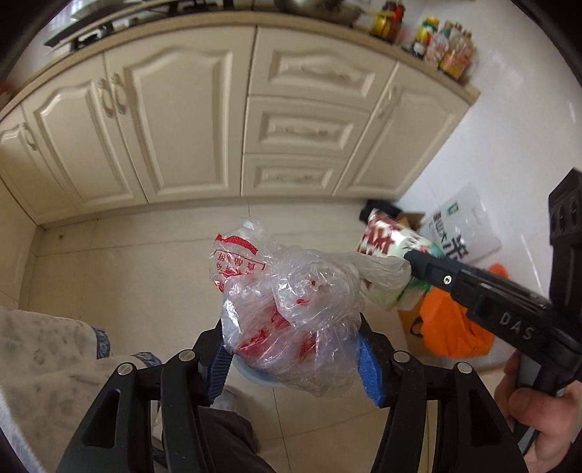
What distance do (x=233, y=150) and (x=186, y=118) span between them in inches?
7.78

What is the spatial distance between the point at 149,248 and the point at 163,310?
0.873 ft

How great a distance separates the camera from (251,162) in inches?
29.71

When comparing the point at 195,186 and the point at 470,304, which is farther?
the point at 195,186

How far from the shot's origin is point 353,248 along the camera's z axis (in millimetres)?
997

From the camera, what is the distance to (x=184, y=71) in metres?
0.395

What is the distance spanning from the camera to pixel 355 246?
1005mm

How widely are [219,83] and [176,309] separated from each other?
0.724 meters

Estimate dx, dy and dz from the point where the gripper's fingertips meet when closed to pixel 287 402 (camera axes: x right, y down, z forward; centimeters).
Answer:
(-0.9, 44.6, 53.1)

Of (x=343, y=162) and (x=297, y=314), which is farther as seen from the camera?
(x=343, y=162)

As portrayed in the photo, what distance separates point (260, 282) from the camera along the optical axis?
0.100 m

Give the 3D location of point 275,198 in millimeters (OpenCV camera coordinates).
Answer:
(-68, -258, 997)

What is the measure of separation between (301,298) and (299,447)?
0.800m

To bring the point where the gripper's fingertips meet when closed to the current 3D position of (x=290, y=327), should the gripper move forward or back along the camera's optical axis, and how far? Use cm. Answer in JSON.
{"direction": "back", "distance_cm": 3.8}

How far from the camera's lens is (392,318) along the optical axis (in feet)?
2.843

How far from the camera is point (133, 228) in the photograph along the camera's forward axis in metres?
0.820

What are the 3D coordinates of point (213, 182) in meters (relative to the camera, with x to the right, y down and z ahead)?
(-0.289, -0.282, 0.801)

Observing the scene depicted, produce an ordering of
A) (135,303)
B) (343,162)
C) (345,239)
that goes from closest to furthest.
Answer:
(135,303)
(343,162)
(345,239)

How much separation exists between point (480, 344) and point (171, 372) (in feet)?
2.565

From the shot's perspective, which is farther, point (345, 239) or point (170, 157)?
point (345, 239)

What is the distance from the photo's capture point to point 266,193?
919mm

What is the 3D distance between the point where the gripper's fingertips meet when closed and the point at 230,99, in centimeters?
62.7

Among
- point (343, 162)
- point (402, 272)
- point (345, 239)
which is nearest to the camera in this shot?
point (402, 272)

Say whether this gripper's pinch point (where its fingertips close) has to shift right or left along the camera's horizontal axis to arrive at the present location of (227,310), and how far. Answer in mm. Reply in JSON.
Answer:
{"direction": "left", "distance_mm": 27}

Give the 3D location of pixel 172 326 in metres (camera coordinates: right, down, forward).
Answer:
(-0.405, 0.238, 0.696)

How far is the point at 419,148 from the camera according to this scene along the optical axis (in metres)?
0.766

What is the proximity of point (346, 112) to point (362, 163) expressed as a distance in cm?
26.4
